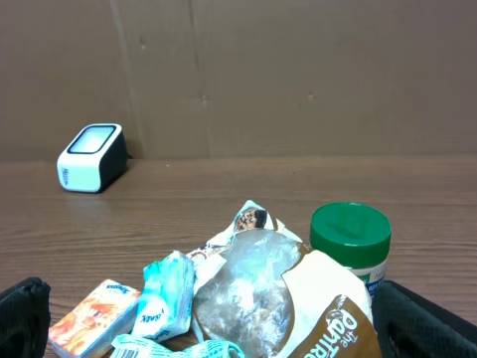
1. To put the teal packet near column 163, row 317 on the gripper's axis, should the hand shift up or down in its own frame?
down
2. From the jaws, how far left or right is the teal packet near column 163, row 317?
left 0.047 m
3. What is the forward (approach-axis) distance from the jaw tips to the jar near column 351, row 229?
about 0.159 m
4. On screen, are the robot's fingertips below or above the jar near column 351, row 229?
below
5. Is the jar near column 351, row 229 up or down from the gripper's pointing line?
down
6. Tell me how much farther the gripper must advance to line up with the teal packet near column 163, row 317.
about 0.126 m
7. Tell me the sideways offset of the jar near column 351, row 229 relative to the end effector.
right 0.112 m
